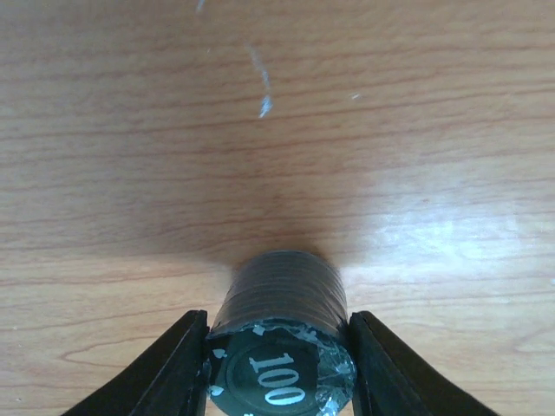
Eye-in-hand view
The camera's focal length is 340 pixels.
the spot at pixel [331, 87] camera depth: 9.4 cm.
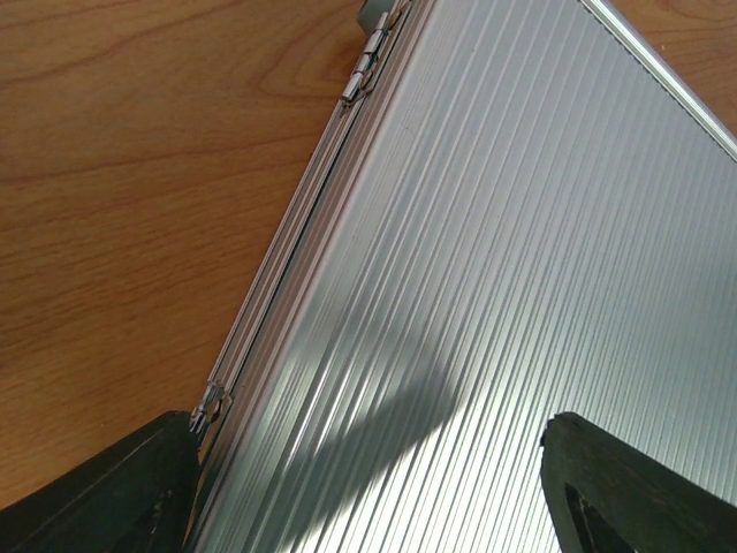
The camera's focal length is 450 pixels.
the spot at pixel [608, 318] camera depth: 14.0 cm.
